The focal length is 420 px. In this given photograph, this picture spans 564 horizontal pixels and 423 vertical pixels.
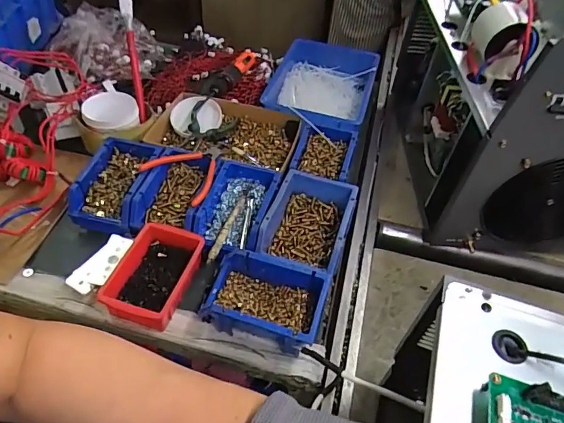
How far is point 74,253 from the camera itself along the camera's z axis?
662mm

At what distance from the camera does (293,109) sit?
0.821m

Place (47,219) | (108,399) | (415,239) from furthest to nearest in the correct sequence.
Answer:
(415,239) → (47,219) → (108,399)

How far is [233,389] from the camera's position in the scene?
0.927 ft

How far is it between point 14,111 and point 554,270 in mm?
1046

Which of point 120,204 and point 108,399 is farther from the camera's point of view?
point 120,204

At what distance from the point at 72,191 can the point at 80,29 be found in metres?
0.483

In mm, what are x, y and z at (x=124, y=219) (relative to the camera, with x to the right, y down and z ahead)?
(-250, 13, 670)

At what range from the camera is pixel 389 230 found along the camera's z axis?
0.791 meters

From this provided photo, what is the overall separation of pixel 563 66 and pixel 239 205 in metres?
0.472

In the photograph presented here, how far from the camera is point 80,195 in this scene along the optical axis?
2.177 ft

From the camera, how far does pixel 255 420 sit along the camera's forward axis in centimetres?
25.6

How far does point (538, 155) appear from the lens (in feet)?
1.896

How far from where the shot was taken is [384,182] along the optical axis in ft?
2.735

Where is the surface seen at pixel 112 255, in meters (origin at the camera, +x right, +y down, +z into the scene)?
(-0.255, 0.067, 0.635)

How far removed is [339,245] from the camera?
61.6cm

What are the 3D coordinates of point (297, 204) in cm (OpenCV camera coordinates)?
(2.7, -1.2, 71.8)

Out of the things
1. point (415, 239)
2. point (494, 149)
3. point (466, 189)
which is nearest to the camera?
point (494, 149)

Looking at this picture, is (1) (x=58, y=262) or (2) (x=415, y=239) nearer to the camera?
(1) (x=58, y=262)

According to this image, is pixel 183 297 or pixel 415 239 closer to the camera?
pixel 183 297

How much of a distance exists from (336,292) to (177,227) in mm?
267

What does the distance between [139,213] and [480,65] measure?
0.572 metres

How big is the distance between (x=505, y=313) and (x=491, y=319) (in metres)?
0.013
